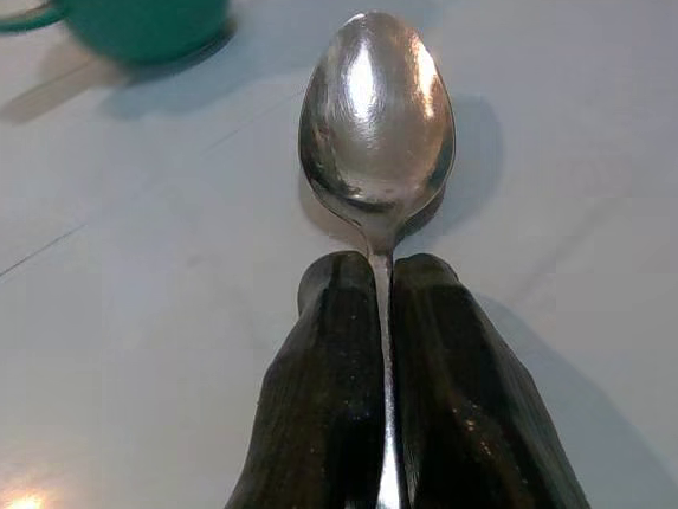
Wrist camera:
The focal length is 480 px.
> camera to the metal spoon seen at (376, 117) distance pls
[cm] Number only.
12.0
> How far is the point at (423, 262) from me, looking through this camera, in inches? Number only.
4.1
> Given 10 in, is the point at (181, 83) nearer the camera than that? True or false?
True
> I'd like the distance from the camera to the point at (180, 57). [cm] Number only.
20.1
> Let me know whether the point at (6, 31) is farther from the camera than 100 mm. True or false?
True
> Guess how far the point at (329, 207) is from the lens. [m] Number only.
0.124
